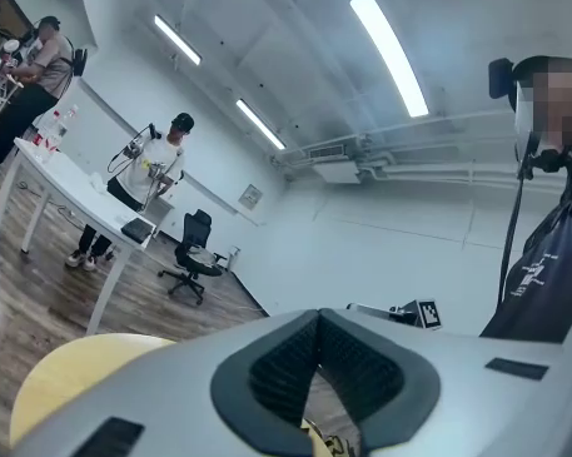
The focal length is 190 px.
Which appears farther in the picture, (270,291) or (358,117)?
(270,291)

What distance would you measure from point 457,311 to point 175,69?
292.97 inches

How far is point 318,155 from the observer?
375.0cm

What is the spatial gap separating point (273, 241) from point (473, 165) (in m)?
4.535

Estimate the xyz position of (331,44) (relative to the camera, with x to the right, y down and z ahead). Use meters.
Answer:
(0.551, -2.800, 2.045)

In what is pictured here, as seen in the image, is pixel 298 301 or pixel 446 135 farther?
pixel 298 301

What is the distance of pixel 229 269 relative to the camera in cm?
576.9

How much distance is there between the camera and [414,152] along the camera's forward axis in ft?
9.125

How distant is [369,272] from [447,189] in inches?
73.95

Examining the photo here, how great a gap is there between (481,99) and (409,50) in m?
1.272

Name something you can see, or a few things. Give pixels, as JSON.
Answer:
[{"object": "yellow table", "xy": [73, 376]}]

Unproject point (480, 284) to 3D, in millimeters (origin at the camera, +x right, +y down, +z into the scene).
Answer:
(2235, 753, 1486)

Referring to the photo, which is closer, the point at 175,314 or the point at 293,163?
the point at 175,314

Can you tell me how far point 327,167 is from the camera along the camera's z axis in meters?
3.837

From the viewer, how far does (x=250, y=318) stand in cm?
336.3

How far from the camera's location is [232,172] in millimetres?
5260

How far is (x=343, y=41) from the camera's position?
6.267 feet

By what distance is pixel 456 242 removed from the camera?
6.296ft
